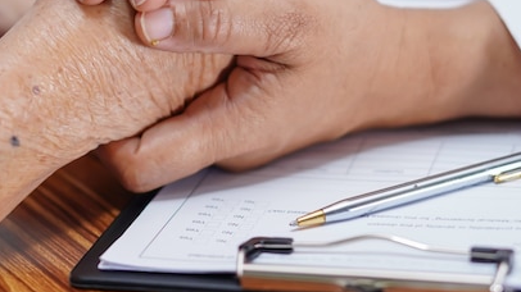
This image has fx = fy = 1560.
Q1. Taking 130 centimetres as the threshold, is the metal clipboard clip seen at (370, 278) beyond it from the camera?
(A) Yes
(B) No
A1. (B)

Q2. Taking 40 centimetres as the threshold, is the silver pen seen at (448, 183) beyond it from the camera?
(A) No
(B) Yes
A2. (B)

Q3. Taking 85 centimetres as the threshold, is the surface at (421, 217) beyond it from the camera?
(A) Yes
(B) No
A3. (B)

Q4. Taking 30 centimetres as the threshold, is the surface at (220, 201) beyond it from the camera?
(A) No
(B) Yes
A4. (B)

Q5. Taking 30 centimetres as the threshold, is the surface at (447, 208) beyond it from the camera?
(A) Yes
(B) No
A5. (A)

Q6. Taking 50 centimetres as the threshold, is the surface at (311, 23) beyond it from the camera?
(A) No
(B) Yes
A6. (B)

